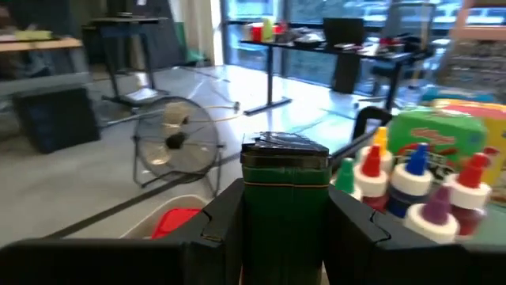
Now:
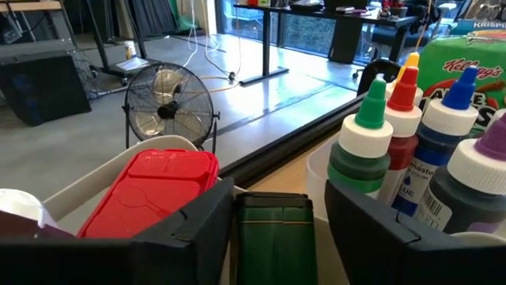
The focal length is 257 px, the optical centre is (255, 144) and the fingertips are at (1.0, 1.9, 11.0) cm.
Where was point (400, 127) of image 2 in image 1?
[371, 190]
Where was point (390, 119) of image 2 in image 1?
[363, 184]
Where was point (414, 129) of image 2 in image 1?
[383, 191]
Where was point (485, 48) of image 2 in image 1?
[442, 122]
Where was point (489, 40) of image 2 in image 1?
[446, 115]
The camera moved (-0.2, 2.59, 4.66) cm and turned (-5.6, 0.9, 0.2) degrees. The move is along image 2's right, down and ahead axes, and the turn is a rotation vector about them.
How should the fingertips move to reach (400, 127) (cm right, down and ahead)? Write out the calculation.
Same point in image 1: (371, 190)
Lens distortion: small
Without the rotation = (371, 190) rotated by (5.6, -0.9, -0.2) degrees = (365, 164)
Parallax in y = 164 − 127 = 37 px
Pixels from centre = 164 − 144 = 20 px
Depth = (focal length × move down − pixels from centre × move ahead) ÷ parallax = (257 × 2.59 − 20 × 4.66) ÷ 37 = (665.63 − 93.2) ÷ 37 = 572.43 ÷ 37 = 15.5 cm
Right of the camera = (x − centre x) × depth ÷ focal length = (400 − 255) × 15.5 ÷ 257 = 8.7 cm
Down from the camera = (y − centre y) × depth ÷ focal length = (127 − 144) × 15.5 ÷ 257 = -1.0 cm
Offset = (right, down, depth) − fingertips = (8.7, -1.0, 15.5) − (1.0, 1.9, 11.0) = (7.7, -2.9, 4.5) cm
If I closed now, would that point be between the fingertips? no
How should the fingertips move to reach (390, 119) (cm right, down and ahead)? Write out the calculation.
Same point in image 1: (363, 184)
Lens distortion: small
Without the rotation = (363, 184) rotated by (5.6, -0.9, -0.2) degrees = (357, 158)
Parallax in y = 158 − 119 = 39 px
Pixels from centre = 158 − 144 = 14 px
Depth = (focal length × move down − pixels from centre × move ahead) ÷ parallax = (257 × 2.59 − 14 × 4.66) ÷ 39 = (665.63 − 65.24) ÷ 39 = 600.39 ÷ 39 = 15.4 cm
Right of the camera = (x − centre x) × depth ÷ focal length = (390 − 255) × 15.4 ÷ 257 = 8.1 cm
Down from the camera = (y − centre y) × depth ÷ focal length = (119 − 144) × 15.4 ÷ 257 = -1.5 cm
Offset = (right, down, depth) − fingertips = (8.1, -1.5, 15.4) − (1.0, 1.9, 11.0) = (7.1, -3.4, 4.4) cm
If I closed now, would that point be between the fingertips? no
